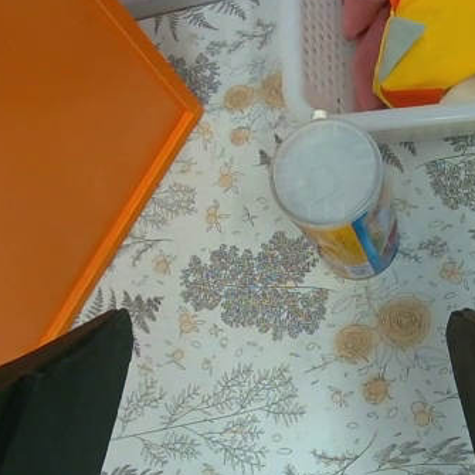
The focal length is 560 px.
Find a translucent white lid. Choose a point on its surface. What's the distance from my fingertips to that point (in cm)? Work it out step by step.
Where the fingertips would meet: pixel (290, 319), depth ~ 14.9 cm
Translucent white lid: pixel (326, 169), depth ~ 31.5 cm
Ahead = object depth - fingertip depth = 31.5 - 14.9 = 16.6 cm
Right of the fingertips ~ 2.0 cm
Down from the fingertips ~ -6.4 cm
Total distance = sqrt(ahead**2 + right**2 + down**2) = sqrt(16.6**2 + 2.0**2 + (-6.4)**2) = 17.9 cm
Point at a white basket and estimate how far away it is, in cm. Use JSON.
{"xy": [318, 53], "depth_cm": 42.0}
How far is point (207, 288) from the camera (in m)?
0.470
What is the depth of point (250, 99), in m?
0.510
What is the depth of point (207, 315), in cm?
46.3
